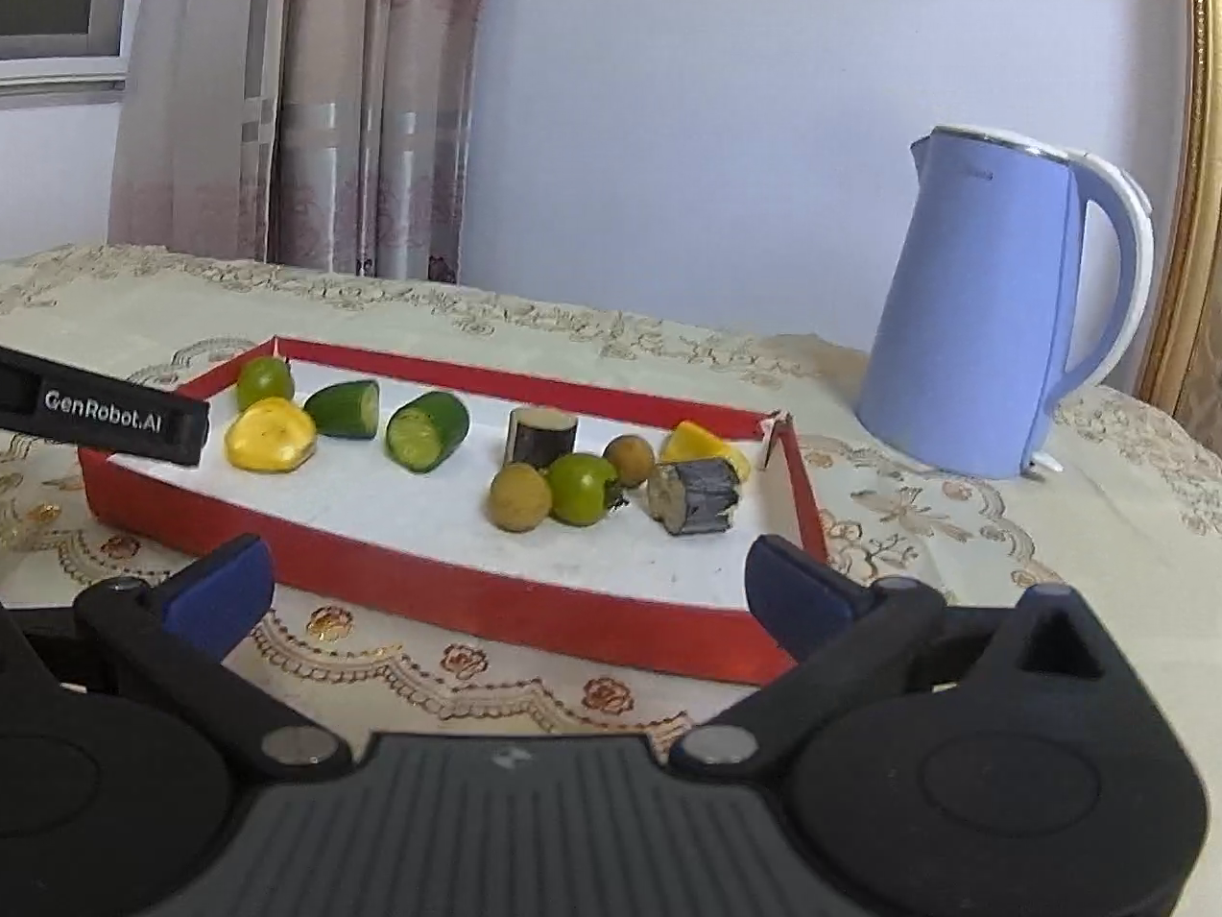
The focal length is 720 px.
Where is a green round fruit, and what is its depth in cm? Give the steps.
Position in the image: (587, 487)
Edges: (579, 452), (591, 524)
Apparent size = sqrt((591 - 579)^2 + (524 - 452)^2) = 73 px
True size: about 3.4 cm
Depth = focal length * true size / apparent size = 720 * 3.4 / 73 = 33.5 cm
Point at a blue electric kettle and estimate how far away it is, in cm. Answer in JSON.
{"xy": [965, 383], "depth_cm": 40.8}
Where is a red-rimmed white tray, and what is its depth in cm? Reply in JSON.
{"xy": [341, 543], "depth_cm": 24.6}
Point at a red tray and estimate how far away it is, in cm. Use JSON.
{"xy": [165, 504], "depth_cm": 26.5}
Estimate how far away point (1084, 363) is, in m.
0.365
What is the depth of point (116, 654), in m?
0.068
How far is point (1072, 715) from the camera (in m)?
0.048
